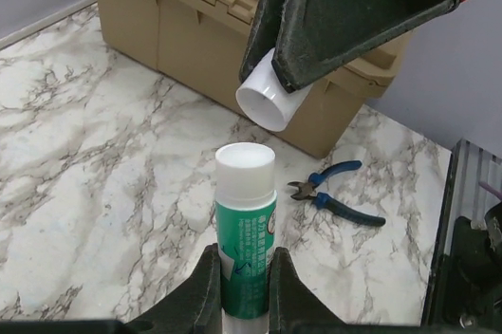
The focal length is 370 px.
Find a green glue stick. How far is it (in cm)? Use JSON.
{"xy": [247, 195], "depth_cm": 10.8}
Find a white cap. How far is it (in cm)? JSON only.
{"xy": [261, 96], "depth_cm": 11.8}
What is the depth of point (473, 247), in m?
0.547
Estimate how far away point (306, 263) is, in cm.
48.7
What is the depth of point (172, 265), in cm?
43.4
